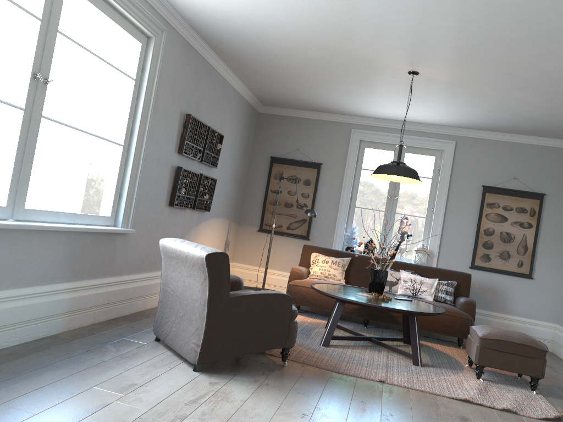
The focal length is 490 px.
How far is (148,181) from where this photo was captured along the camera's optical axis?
447 cm

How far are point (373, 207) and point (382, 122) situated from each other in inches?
47.7

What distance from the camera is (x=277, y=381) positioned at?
3.23 metres

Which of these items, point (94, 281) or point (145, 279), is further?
point (145, 279)

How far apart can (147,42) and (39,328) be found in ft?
8.06

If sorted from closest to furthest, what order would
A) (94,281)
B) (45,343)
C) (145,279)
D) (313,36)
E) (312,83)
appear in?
(45,343) < (94,281) < (313,36) < (145,279) < (312,83)

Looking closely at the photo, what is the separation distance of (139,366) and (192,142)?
8.69 ft

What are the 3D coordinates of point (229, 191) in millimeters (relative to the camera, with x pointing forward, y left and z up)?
(6658, 709, 223)

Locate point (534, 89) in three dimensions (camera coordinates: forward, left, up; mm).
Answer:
(4755, -2469, 1151)

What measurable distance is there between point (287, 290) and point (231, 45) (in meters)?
2.83

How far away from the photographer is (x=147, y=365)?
3121 millimetres

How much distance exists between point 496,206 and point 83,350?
541 cm

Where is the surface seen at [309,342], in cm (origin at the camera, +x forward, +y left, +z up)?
(445, -25, -123)

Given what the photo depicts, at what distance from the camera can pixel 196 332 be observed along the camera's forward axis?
3193 millimetres

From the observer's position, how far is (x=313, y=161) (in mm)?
7098

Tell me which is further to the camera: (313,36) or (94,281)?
(313,36)

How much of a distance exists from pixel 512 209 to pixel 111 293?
5127 millimetres

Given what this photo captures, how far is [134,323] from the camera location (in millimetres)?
4106

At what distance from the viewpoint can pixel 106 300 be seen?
13.2 feet

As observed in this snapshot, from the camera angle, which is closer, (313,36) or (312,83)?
(313,36)

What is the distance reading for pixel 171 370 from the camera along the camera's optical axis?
10.2 feet

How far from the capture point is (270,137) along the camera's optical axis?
732 cm

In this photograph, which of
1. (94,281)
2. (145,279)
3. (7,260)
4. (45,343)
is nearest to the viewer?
(7,260)
